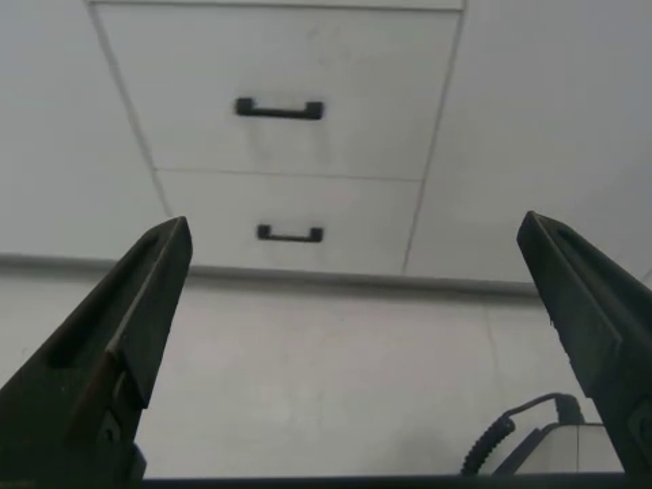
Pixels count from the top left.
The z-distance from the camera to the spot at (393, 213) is 61 centimeters.
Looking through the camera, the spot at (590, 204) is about 58 centimeters away.
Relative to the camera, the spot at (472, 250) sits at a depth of 66 centimeters.
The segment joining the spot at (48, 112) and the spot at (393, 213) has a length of 45 centimeters.
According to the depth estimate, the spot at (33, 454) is 6 centimeters from the camera.
